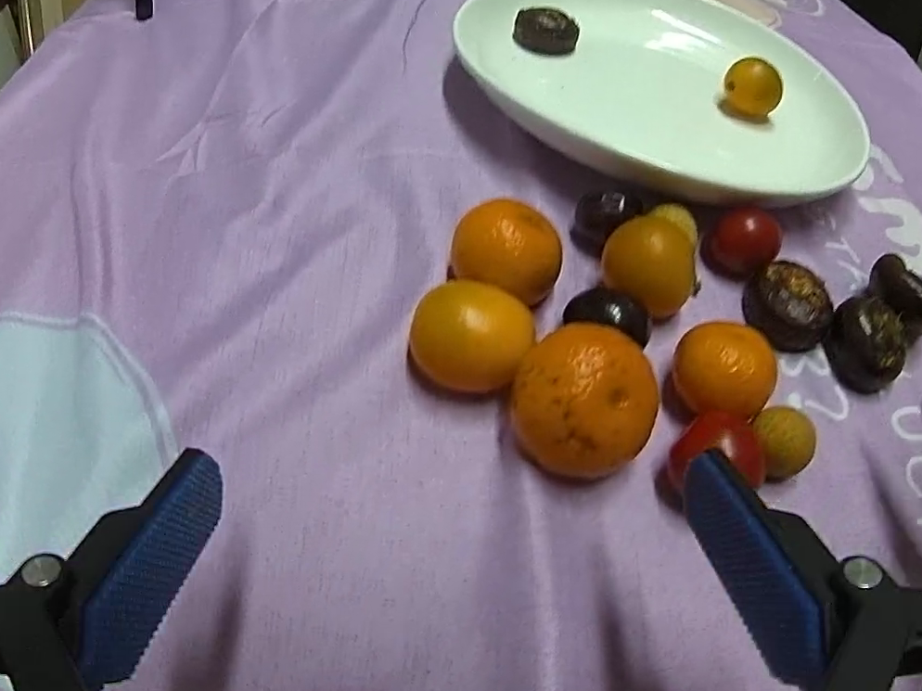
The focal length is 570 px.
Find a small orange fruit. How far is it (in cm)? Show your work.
Position in the image: (586, 397)
Edges: (575, 478), (594, 323)
Apparent size = sqrt((594 - 575)^2 + (478 - 323)^2) = 156 px
Physical size: about 4.5 cm
Depth = focal length * physical size / apparent size = 570 * 4.5 / 156 = 16.4 cm
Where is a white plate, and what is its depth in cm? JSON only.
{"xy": [633, 104], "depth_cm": 30.1}
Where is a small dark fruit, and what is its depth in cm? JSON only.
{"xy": [601, 305], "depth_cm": 18.5}
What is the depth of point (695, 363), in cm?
17.2
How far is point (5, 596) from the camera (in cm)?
5.4
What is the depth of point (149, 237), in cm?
22.9
